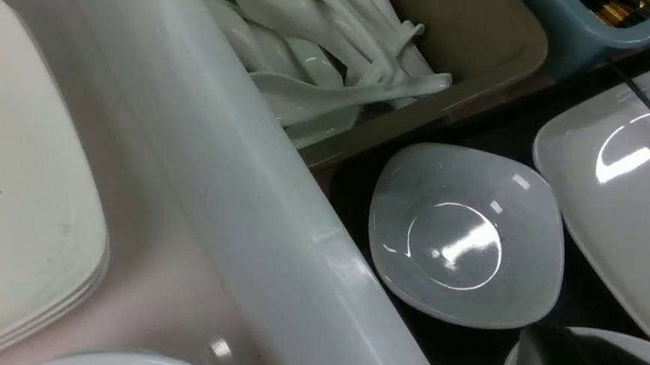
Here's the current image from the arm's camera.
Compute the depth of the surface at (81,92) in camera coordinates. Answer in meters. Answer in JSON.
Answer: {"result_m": 0.470}
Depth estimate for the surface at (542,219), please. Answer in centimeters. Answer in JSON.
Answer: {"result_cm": 45.4}
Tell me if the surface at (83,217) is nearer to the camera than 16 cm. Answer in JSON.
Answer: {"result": false}
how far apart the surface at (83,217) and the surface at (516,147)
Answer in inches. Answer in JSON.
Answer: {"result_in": 12.0}
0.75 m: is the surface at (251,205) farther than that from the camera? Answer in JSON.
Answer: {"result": false}
